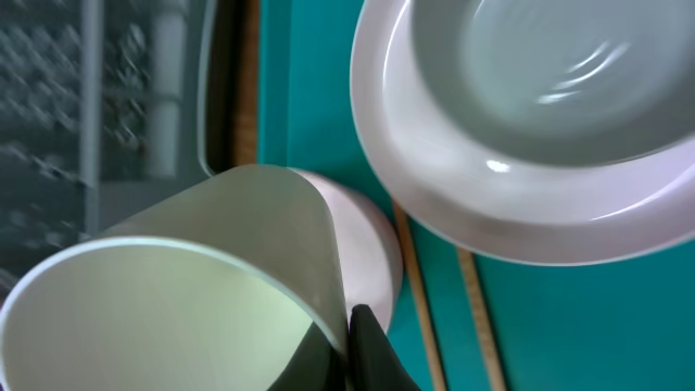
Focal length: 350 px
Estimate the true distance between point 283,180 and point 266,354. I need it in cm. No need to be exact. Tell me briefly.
Straight line: 6 cm.
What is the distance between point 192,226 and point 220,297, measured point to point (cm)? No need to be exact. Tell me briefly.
Around 6 cm, point to point.
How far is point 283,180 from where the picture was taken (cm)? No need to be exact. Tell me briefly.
The camera is 12 cm from point 283,180.
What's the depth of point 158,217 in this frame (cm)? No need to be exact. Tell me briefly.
Maybe 7 cm.
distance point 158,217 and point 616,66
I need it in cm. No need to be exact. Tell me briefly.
My estimate is 19 cm.
